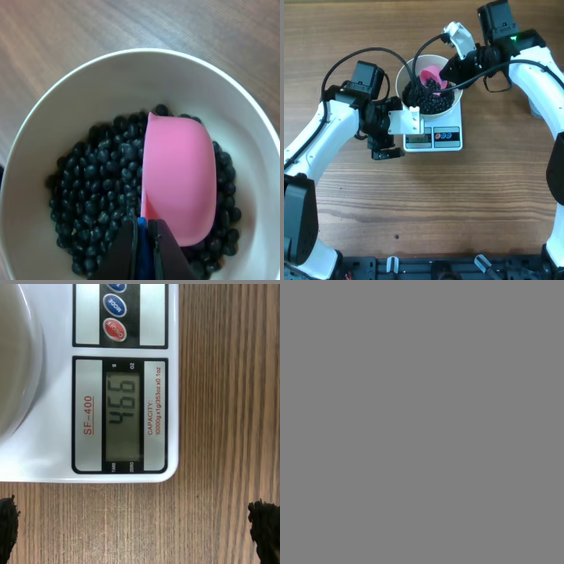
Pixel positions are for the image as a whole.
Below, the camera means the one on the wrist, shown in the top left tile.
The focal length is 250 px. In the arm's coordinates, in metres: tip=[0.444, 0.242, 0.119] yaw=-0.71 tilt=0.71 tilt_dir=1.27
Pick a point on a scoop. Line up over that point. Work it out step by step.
Scoop: at (180, 179)
Going straight down, the gripper lands at: (145, 231)
Gap right in the picture: about 0.008 m
Gap up in the picture: about 0.021 m
Picture right, in the arm's axes = (cos(yaw), sin(yaw)) = (cos(-0.71), sin(-0.71)) = (0.758, -0.652)
Picture up, in the arm's axes = (-sin(yaw), cos(yaw)) = (0.652, 0.758)
Move = gap right * picture right + gap up * picture up = 0.008 * (0.758, -0.652) + 0.021 * (0.652, 0.758) = (0.020, 0.011) m
Target = tip + move = (0.444, 0.242) + (0.020, 0.011) = (0.464, 0.253) m
Distance to move = sqrt(0.020^2 + 0.011^2) = 0.023 m
Lined up already (within 0.02 m)? 0.023 >= 0.02, so no
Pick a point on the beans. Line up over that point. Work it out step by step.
Beans: at (93, 203)
Going straight down, the gripper lands at: (145, 231)
Gap right in the picture: about -0.060 m
Gap up in the picture: about 0.007 m
Picture right, in the arm's axes = (cos(yaw), sin(yaw)) = (cos(-0.71), sin(-0.71)) = (0.758, -0.652)
Picture up, in the arm's axes = (-sin(yaw), cos(yaw)) = (0.652, 0.758)
Move = gap right * picture right + gap up * picture up = -0.060 * (0.758, -0.652) + 0.007 * (0.652, 0.758) = (-0.041, 0.044) m
Target = tip + move = (0.444, 0.242) + (-0.041, 0.044) = (0.403, 0.286) m
Distance to move = sqrt((-0.041)^2 + 0.044^2) = 0.060 m
Lined up already (within 0.02 m)? 0.060 >= 0.02, so no
